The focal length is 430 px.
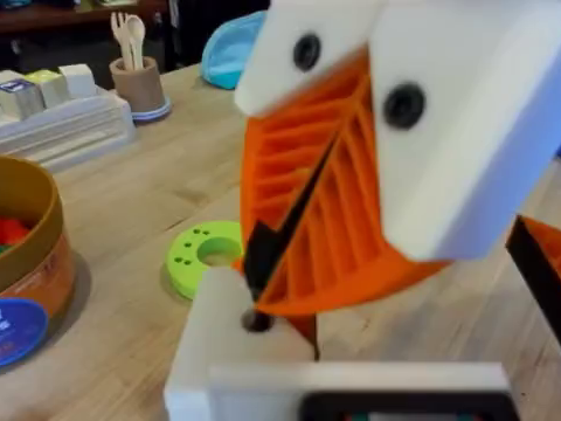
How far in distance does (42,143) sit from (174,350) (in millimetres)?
305

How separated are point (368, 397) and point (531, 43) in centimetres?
8.0

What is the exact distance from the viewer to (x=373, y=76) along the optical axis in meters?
0.116

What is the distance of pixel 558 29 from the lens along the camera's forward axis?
0.084 m

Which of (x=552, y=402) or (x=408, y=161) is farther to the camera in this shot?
(x=552, y=402)

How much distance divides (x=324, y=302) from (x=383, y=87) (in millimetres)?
67

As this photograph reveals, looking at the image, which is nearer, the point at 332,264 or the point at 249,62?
the point at 332,264

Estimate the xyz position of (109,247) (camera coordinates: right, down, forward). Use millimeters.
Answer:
(-157, 34, 403)

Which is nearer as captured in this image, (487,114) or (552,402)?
(487,114)

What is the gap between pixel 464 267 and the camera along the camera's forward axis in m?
0.401

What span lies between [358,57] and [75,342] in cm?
29.9

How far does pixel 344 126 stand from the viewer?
0.433 ft

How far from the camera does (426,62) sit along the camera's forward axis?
104 millimetres

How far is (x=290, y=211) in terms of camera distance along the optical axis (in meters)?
0.153

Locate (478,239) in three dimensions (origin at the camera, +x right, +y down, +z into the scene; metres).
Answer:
(0.051, 0.007, 0.106)

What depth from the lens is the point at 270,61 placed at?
0.502 feet

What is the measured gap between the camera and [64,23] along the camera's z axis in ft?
4.367
